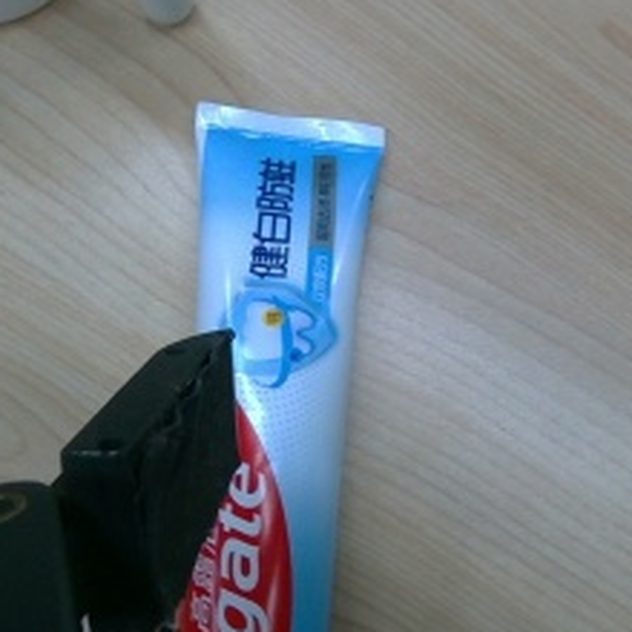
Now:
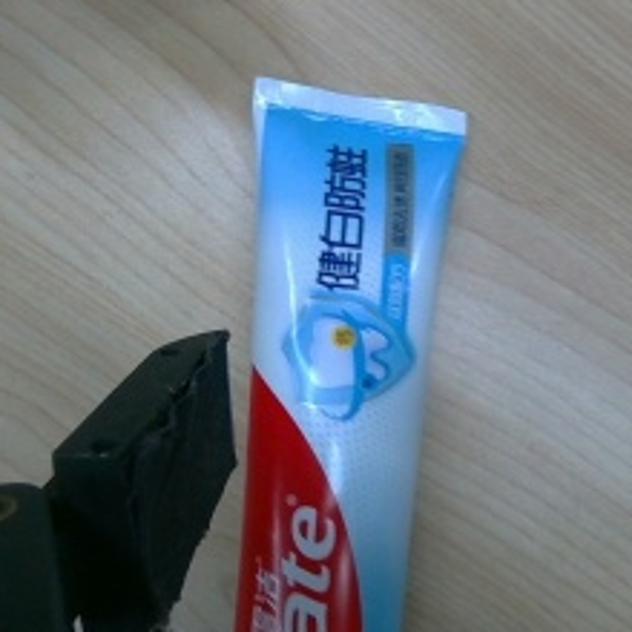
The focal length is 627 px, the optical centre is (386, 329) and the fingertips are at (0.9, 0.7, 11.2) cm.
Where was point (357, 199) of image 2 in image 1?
[285, 202]
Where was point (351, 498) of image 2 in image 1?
[281, 455]
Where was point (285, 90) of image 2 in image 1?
[223, 112]
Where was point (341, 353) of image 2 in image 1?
[270, 330]
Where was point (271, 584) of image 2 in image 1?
[210, 534]
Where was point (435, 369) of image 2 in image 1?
[361, 350]
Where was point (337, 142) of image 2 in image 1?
[269, 155]
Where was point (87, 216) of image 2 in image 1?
[52, 226]
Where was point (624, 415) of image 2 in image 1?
[535, 387]
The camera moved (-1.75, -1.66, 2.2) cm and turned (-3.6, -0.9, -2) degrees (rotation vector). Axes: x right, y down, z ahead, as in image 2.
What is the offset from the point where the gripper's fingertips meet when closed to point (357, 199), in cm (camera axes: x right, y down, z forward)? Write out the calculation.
Same point in image 1: (285, 202)
Lens distortion: small
Without the rotation = (285, 202) rotated by (3.6, 0.9, 2) degrees = (299, 157)
Parallax in x = 299 - 357 = -58 px
Pixels from centre = 299 - 386 = -87 px
Depth = (focal length × move right - pixels from centre × move ahead) / parallax = (627 × (-1.75) - (-87) × 2.2) / (-58) = (-1097.25 - (-191.4)) / (-58) = -905.85 / (-58) = 15.6 cm
Right of the camera = (x - centre x) × depth / focal length = (357 - 386) × 15.6 / 627 = -0.7 cm
Down from the camera = (y - centre y) × depth / focal length = (199 - 329) × 15.6 / 627 = -3.2 cm
From the fingertips = (right, down, depth) - fingertips = (-0.7, -3.2, 15.6) - (0.9, 0.7, 11.2) = (-1.6, -3.9, 4.4) cm
Between the fingers? no
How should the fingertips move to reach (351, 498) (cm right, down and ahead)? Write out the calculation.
Same point in image 1: (281, 455)
Lens distortion: small
Without the rotation = (281, 455) rotated by (3.6, 0.9, 2) degrees = (289, 411)
Parallax in y = 411 - 498 = -87 px
Pixels from centre = 411 - 329 = 82 px
Depth = (focal length × move down - pixels from centre × move ahead) / parallax = (627 × (-1.66) - 82 × 2.2) / (-87) = (-1040.82 - 180.4) / (-87) = -1221.22 / (-87) = 14.0 cm
Right of the camera = (x - centre x) × depth / focal length = (351 - 386) × 14.0 / 627 = -0.8 cm
Down from the camera = (y - centre y) × depth / focal length = (498 - 329) × 14.0 / 627 = 3.8 cm
From the fingertips = (right, down, depth) - fingertips = (-0.8, 3.8, 14.0) - (0.9, 0.7, 11.2) = (-1.7, 3.1, 2.8) cm
Between the fingers? no
